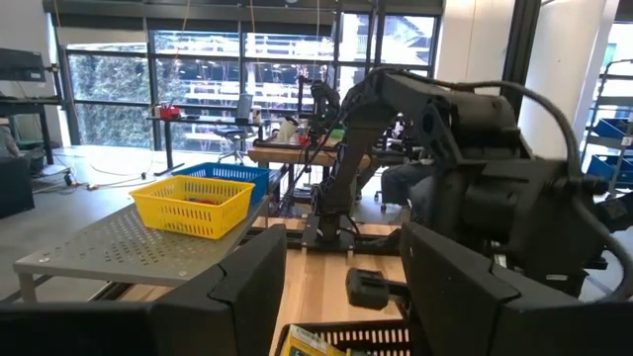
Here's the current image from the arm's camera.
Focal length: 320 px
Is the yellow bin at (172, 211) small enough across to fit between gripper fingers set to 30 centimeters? Yes.
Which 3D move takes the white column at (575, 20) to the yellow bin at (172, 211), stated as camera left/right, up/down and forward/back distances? 300.7 centimeters to the left / 179.7 centimeters down / 300.3 centimeters back.
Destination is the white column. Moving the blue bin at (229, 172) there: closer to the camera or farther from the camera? Farther.
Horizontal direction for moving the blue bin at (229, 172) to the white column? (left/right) Right.
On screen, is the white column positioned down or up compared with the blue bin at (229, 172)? Up.
